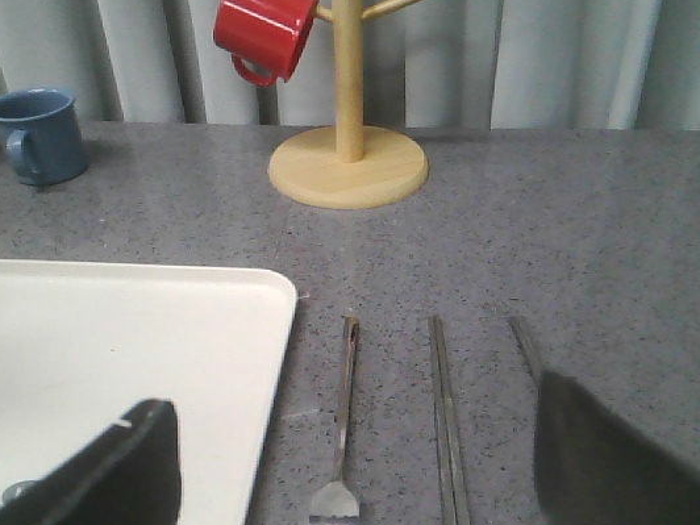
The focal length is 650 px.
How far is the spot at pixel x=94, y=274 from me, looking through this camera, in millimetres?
468 mm
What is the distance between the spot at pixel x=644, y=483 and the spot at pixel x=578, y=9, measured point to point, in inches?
24.4 in
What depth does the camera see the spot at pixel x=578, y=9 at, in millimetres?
612 mm
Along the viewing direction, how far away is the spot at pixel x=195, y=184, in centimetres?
58.8 cm
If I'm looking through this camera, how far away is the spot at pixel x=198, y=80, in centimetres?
70.0 cm
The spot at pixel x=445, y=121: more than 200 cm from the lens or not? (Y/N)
N
